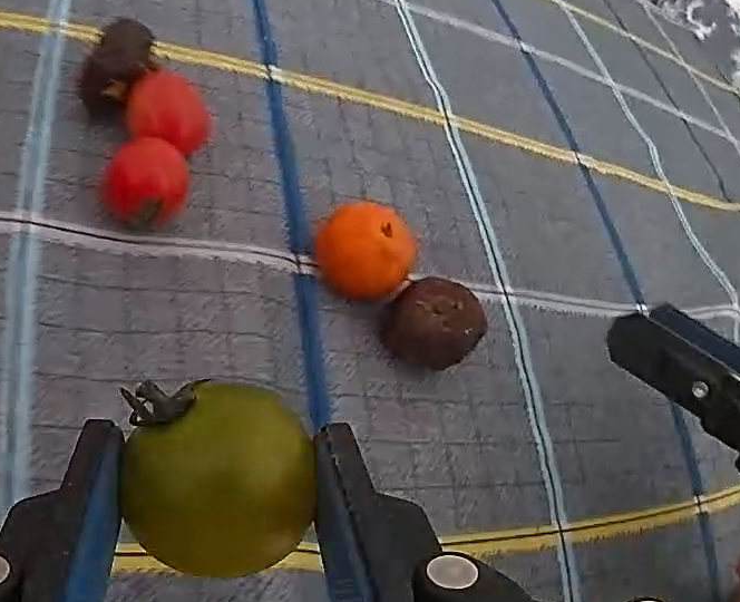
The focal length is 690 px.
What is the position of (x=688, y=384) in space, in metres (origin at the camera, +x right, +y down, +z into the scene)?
(0.112, 0.029, 0.219)

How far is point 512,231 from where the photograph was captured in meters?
0.339

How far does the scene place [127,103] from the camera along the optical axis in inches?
9.46

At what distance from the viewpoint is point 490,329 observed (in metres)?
0.295

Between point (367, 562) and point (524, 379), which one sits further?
point (524, 379)

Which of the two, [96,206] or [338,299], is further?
[338,299]

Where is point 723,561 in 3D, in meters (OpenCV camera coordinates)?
(0.188, 0.132, 0.301)

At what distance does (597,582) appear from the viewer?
25.5 centimetres

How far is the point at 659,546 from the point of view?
28.3cm

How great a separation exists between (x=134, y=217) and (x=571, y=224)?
0.244 metres

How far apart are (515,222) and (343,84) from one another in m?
0.112

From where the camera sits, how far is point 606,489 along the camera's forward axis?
28.3 cm

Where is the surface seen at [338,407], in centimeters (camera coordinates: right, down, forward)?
(-1.0, 3.7, 23.7)

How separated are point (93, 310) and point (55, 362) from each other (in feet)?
0.077

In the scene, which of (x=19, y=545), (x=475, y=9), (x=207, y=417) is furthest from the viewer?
(x=475, y=9)

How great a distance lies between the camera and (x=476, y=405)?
0.881 ft

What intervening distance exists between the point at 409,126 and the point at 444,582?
29.4 cm

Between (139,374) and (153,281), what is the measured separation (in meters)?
0.036

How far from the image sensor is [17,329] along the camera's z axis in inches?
7.52

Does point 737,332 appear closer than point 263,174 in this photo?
No

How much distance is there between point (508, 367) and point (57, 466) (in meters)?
0.186

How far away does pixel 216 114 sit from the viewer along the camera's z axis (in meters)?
0.281

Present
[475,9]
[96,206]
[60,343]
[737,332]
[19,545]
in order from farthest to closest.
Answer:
[475,9], [737,332], [96,206], [60,343], [19,545]
